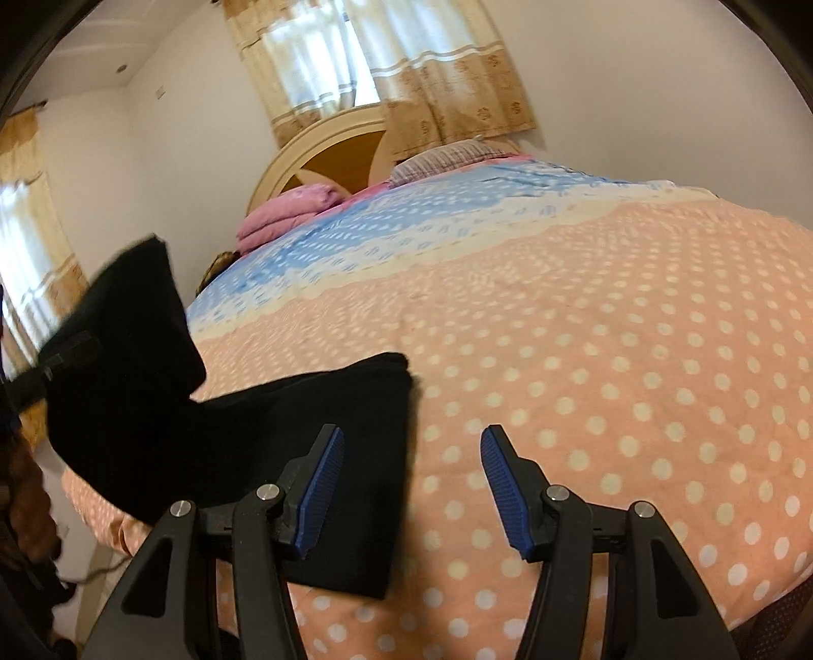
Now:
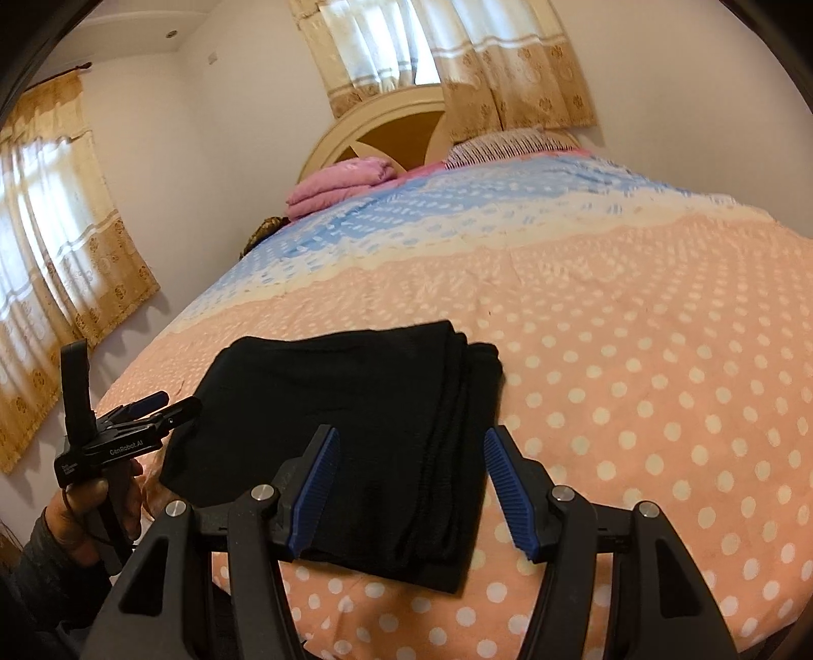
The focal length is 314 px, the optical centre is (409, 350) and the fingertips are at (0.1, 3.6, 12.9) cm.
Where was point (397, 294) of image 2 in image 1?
[333, 320]
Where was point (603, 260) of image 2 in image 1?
[531, 262]
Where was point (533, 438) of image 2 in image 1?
[452, 446]
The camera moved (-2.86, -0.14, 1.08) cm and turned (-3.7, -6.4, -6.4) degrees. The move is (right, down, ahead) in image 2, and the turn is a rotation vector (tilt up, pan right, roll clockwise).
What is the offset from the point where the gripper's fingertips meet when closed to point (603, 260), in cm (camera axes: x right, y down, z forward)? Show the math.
Match in image 1: (531, 262)
Lens distortion: too large to triangulate
Depth by eye ≈ 26.1 cm
Right of the camera ≈ 19.6 cm
Down from the camera ≈ -9.1 cm
Offset = (right, down, depth) − fingertips = (19.6, -9.1, 26.1) − (0.1, 3.6, 12.9) = (19.5, -12.7, 13.2) cm
Between the fingers? no
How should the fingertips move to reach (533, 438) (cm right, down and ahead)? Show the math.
Match in image 1: (452, 446)
Lens distortion: too large to triangulate
Depth by eye ≈ 14.8 cm
Right of the camera ≈ 6.4 cm
Down from the camera ≈ 4.5 cm
Offset = (right, down, depth) − fingertips = (6.4, 4.5, 14.8) − (0.1, 3.6, 12.9) = (6.3, 0.9, 1.9) cm
Between the fingers? no
